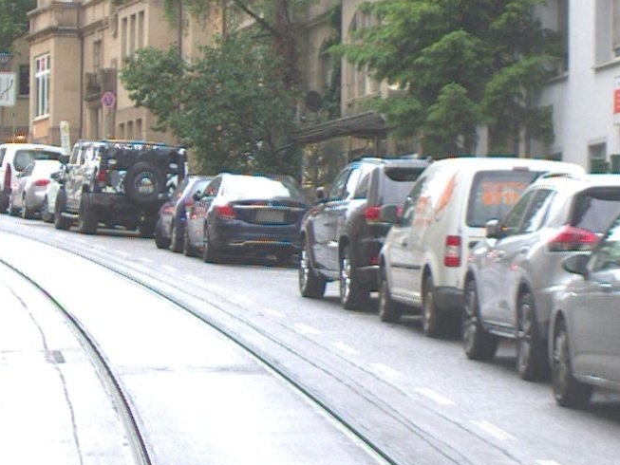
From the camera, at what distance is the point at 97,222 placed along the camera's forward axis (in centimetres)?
6873

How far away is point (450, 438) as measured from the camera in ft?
66.7

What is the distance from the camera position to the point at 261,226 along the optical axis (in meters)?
50.9

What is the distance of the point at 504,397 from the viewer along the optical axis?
24.2 m

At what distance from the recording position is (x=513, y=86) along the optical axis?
195ft

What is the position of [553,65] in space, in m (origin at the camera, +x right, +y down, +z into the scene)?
(4.32, -2.95, 58.33)

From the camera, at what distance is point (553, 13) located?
59.4m

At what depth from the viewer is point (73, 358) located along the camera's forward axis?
28.1m

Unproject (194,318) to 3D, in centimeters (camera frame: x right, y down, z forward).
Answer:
(-122, 90, 3419)

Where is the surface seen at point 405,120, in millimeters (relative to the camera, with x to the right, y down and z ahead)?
(1970, -2309, 67241)

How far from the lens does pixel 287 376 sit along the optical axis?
84.8 feet

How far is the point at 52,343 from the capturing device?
30.4 meters
